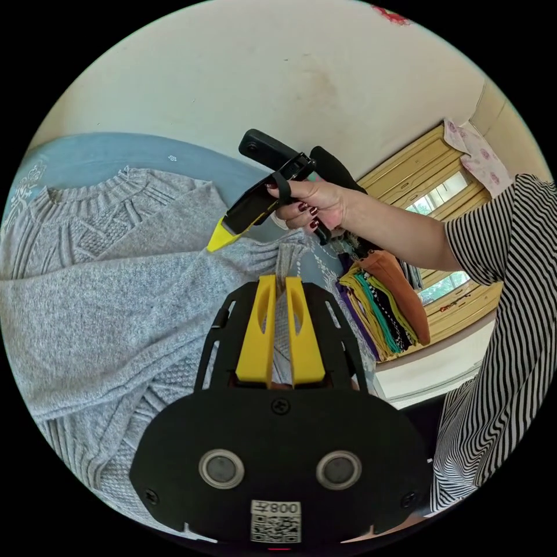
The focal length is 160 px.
What's the z-distance of point [170, 393] from the camera? Reply in plain English.
I'd estimate 5.0 inches.
Estimate how far from the lens point [318, 378] is. Reply in plain English.
Around 2.4 inches.
What distance separates point [358, 288] from the camera? Reply in plain English.
About 23.0 inches.
Say the depth of point [397, 330]. Reply in plain English.
The camera is 21.0 inches from point [397, 330].
